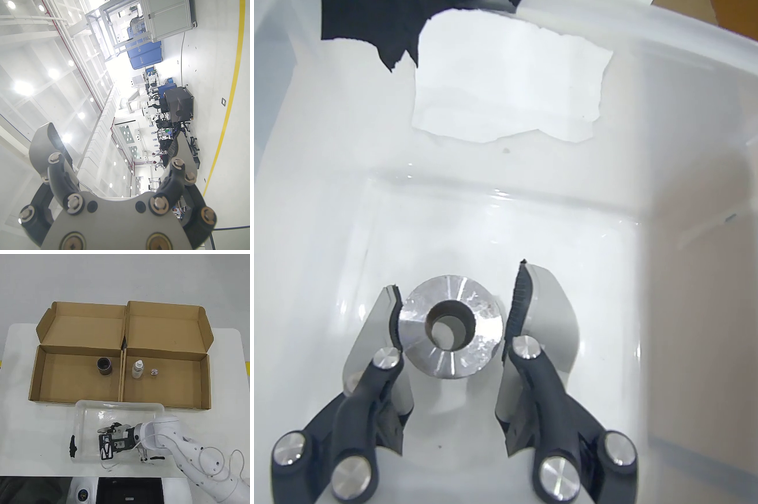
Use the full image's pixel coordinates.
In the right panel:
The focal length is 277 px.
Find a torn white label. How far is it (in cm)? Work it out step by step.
Location: (507, 81)
Edge pixels: (418, 67), (600, 91)
Apparent size = sqrt((600 - 418)^2 + (91 - 67)^2) = 184 px
Real size ≈ 6.9 cm
Depth = focal length * real size / apparent size = 277 * 6.9 / 184 = 10.4 cm
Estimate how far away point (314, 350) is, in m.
0.141
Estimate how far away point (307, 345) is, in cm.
13.9
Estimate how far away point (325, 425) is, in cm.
7.7
